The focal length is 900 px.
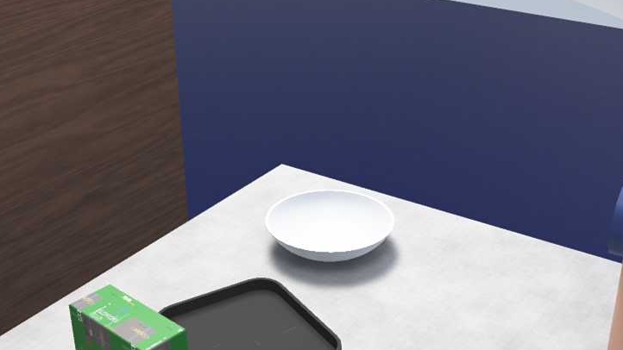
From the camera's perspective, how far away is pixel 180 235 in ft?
3.77

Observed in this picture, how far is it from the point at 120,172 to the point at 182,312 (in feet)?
1.40

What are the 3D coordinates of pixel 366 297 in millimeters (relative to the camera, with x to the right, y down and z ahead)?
(62, 140, 1021)

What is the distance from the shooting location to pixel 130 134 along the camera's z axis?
1357 mm

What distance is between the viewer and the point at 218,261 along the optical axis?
1.09 metres

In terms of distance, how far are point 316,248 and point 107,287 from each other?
436mm

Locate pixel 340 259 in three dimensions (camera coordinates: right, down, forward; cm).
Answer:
(3.4, 10.0, 106.2)

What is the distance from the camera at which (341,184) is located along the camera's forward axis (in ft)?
4.20

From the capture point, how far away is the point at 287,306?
3.286ft

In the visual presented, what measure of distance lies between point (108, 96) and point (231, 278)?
389mm

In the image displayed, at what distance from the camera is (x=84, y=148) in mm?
1286

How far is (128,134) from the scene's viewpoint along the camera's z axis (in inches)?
53.24

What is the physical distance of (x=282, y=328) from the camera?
96.4 cm

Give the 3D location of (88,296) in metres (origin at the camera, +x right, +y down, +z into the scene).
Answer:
(-0.172, 0.094, 0.698)

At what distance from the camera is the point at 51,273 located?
1291 millimetres
